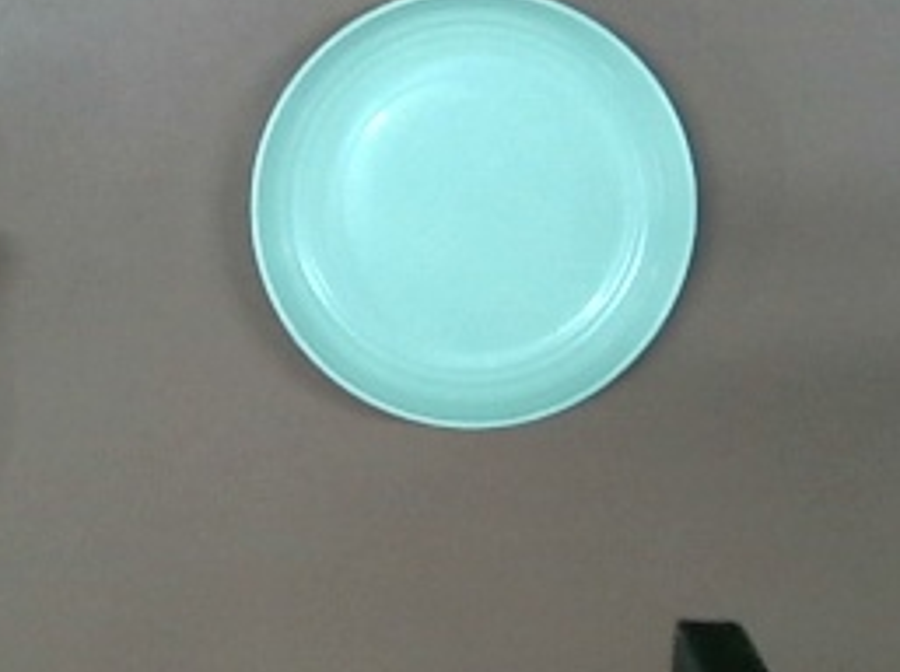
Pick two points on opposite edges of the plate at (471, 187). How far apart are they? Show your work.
Real size ≈ 19.7 cm
Edges: (253, 208), (695, 208)
Size in the image = 695 - 253 = 442 px
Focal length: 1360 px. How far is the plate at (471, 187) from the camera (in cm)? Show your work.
Depth = focal length · real size / size in the image = 1360 · 19.7 / 442 = 60.6 cm
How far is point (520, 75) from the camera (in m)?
0.617
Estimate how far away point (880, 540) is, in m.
0.636
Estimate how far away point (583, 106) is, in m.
0.617
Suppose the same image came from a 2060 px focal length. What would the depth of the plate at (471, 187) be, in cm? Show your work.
Depth = focal length · real size / size in the image = 2060 · 19.7 / 442 = 91.8 cm
